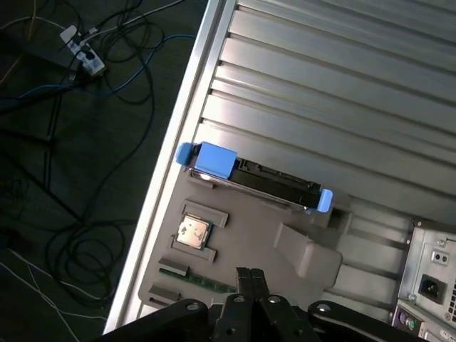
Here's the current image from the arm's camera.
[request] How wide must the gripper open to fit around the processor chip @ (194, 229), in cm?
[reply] 3.6 cm.
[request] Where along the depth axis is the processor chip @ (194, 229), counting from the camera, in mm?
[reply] 338 mm.
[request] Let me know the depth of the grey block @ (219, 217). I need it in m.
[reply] 0.342 m.
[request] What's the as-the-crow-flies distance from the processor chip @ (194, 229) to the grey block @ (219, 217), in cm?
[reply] 3.3 cm.
